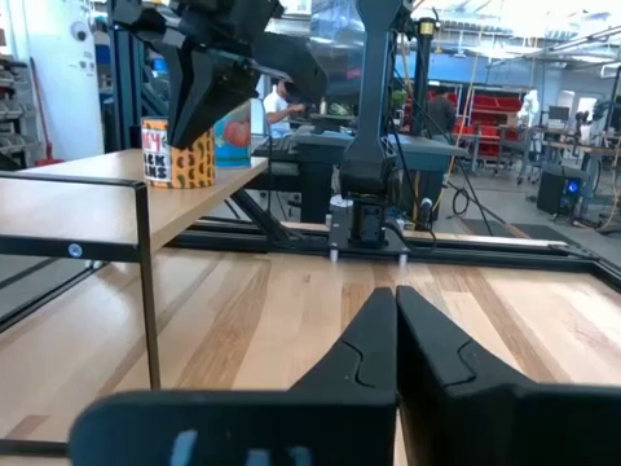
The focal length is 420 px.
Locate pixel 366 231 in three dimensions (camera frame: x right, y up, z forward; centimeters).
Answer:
(9.0, 0.3, 65.4)

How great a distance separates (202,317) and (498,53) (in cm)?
477.2

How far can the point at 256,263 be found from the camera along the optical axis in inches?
24.56

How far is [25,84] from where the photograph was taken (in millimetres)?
3663

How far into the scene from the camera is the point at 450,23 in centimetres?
423.3

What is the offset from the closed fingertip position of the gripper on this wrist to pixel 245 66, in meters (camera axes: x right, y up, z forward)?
(-0.073, 0.153, 0.234)

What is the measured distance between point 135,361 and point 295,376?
5.63 inches

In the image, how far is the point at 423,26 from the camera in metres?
1.379

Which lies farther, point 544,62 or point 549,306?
point 544,62

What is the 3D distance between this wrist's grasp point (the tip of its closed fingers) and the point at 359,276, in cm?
48.6

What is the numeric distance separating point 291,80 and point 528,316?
39.8cm

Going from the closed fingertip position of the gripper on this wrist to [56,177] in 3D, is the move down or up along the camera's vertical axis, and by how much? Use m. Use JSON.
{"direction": "up", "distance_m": 0.049}

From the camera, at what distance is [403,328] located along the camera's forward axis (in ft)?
0.263

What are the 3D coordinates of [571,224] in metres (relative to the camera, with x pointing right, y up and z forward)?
(2.631, 0.086, 3.980)

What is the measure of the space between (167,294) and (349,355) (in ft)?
1.595

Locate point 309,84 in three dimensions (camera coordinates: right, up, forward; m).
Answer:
(0.000, 0.109, 0.309)

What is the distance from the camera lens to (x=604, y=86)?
4173 mm

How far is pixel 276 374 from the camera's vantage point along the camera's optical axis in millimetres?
371

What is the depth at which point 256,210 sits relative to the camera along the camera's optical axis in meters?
0.655

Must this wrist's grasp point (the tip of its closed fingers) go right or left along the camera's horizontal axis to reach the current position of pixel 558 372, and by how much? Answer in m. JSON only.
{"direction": "right", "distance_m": 0.219}

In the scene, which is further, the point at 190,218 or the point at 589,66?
the point at 589,66

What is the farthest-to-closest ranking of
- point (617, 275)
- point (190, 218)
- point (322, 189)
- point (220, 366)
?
point (322, 189), point (617, 275), point (220, 366), point (190, 218)

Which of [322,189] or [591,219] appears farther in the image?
[591,219]

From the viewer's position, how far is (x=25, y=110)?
146.82 inches

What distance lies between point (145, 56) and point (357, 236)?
1.303ft

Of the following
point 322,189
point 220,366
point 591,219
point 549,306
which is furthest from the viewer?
point 591,219

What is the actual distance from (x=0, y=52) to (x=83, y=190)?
4159 mm
